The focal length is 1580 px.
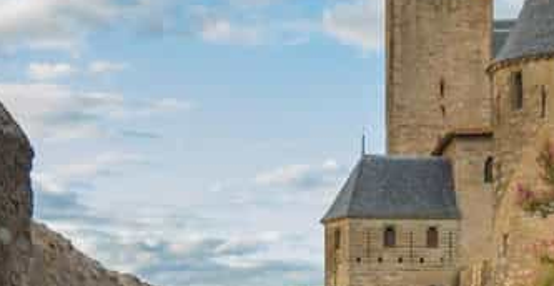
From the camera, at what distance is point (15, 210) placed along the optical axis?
8.11m

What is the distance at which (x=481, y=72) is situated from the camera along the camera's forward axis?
205 ft

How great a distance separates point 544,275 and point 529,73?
1555 centimetres

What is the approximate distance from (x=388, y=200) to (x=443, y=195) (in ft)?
6.47

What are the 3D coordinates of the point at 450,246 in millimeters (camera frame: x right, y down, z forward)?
(5772, 3468, 52424)

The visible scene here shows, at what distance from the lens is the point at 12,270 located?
8.13 meters

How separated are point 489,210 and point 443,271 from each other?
2.94 meters

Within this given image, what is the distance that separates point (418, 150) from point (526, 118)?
17.3 metres

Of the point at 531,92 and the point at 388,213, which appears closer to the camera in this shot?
the point at 531,92

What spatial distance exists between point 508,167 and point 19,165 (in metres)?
38.7

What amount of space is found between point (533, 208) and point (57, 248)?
83.1ft

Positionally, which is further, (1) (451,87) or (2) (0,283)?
(1) (451,87)

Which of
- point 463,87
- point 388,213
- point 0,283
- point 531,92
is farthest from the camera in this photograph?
point 463,87

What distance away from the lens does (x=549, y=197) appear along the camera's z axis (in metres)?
33.5

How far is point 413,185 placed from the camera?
5349 centimetres

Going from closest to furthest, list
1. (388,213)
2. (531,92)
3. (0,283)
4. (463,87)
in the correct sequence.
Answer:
1. (0,283)
2. (531,92)
3. (388,213)
4. (463,87)

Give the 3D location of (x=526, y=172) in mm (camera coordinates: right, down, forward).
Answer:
(7163, 834, 45078)

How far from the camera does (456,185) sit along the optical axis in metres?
52.2

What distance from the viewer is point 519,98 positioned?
150 ft

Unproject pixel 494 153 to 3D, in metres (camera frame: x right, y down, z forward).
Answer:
(6.48, 0.32, 46.73)

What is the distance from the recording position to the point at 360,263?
5360cm

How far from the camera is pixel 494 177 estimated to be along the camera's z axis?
47.9m
